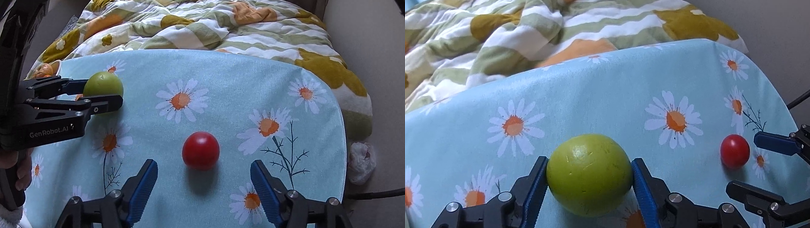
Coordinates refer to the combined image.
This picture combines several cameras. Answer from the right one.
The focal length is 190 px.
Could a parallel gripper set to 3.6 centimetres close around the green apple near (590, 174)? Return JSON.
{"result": false}
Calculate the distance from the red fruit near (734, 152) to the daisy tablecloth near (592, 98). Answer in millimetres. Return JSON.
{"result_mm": 141}
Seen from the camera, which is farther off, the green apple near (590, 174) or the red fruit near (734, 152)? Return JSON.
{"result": "red fruit"}
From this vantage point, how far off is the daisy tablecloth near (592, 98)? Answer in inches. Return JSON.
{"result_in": 6.7}
